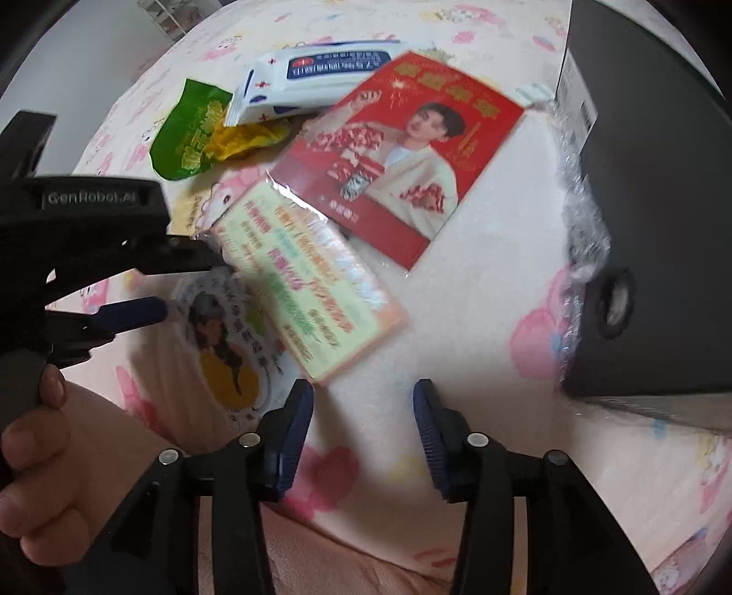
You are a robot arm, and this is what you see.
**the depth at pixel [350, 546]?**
Around 10.7cm.

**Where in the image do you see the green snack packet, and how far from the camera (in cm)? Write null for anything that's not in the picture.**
[182, 136], 14.3cm

